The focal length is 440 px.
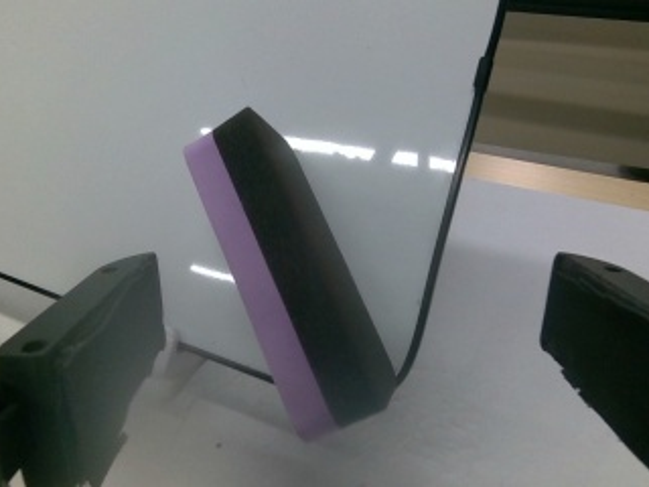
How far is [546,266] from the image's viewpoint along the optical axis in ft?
0.959

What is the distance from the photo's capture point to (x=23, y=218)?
230mm

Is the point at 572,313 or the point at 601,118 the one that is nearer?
the point at 572,313

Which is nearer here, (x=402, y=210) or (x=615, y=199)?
(x=402, y=210)

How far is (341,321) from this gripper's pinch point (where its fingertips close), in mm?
30

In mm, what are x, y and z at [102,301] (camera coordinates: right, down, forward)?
(-38, 10, 74)

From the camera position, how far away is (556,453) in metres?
0.192

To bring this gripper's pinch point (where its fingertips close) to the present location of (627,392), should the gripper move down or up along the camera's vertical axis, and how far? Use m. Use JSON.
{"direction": "down", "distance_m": 0.019}

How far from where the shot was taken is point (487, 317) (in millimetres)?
255

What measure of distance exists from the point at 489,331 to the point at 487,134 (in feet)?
4.199

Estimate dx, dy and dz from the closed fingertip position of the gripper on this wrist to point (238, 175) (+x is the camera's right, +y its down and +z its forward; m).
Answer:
(-0.034, -0.029, 0.032)

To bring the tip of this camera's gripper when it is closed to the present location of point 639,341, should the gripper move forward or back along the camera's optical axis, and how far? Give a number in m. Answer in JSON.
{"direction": "back", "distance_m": 0.039}

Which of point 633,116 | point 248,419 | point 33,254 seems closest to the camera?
point 248,419

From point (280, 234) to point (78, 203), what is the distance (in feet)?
0.459

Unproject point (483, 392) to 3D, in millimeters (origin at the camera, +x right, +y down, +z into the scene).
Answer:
(77, 72, 215)

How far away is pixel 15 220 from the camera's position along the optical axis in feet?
0.758

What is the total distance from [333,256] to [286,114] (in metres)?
0.073

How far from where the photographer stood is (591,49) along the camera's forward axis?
1179 millimetres

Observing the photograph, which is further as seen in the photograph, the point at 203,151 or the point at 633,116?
the point at 633,116

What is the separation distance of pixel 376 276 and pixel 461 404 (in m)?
0.083

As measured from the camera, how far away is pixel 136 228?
0.210m

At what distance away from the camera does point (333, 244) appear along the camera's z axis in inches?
6.73

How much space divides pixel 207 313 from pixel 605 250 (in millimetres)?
271

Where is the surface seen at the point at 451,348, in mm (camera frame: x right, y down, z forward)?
(67, 56, 236)

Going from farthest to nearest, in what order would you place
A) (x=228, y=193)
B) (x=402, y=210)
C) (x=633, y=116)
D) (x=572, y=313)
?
(x=633, y=116) → (x=402, y=210) → (x=228, y=193) → (x=572, y=313)

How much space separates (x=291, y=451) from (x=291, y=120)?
0.143 m

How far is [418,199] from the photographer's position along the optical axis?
17.6cm
